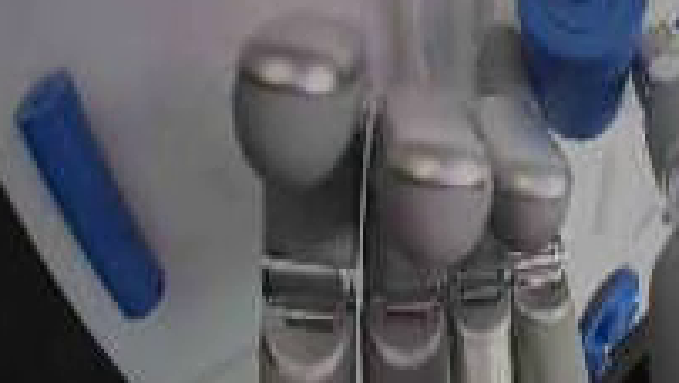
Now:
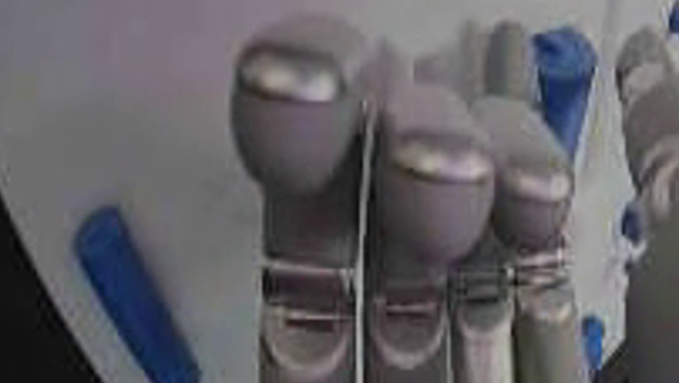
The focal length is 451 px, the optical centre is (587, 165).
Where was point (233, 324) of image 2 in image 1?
[205, 235]
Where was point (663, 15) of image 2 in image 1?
out of view
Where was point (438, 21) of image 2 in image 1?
out of view
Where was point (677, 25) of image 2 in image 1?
out of view
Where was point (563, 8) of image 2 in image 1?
out of view
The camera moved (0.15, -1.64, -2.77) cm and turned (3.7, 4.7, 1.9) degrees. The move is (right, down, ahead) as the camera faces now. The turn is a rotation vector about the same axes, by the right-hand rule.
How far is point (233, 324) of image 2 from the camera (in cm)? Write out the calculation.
Same point in image 1: (205, 235)
Lens distortion: too large to triangulate
Depth ≈ 11.7 cm
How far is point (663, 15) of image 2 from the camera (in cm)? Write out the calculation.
Same point in image 1: out of view, so can't triangulate
Depth ≈ 24.9 cm
